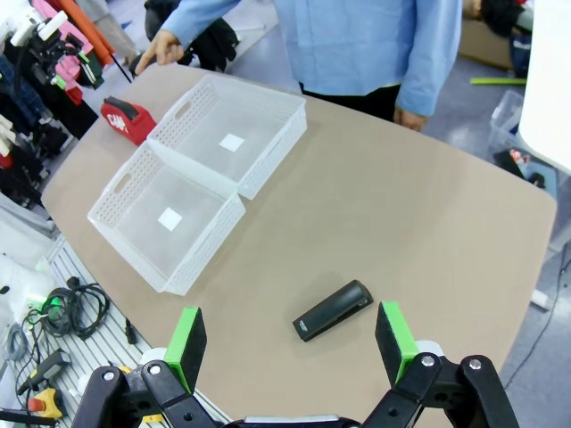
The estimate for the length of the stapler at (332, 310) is 116 mm.
